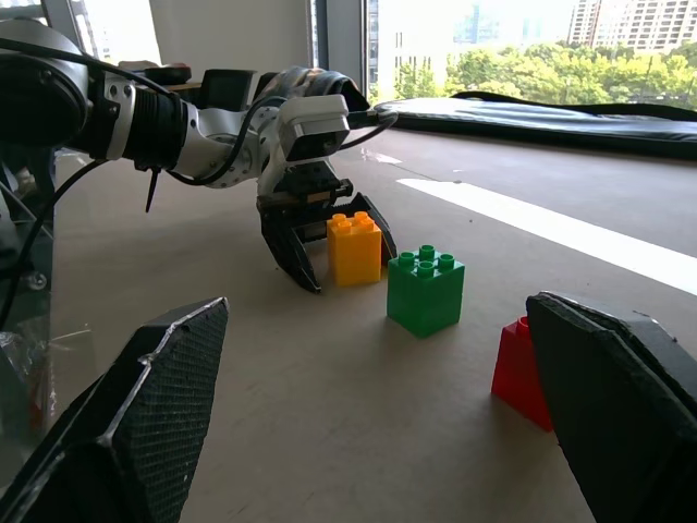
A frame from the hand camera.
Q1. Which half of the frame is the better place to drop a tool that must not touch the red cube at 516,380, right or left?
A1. left

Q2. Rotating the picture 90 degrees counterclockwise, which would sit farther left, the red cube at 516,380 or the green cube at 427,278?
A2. the green cube

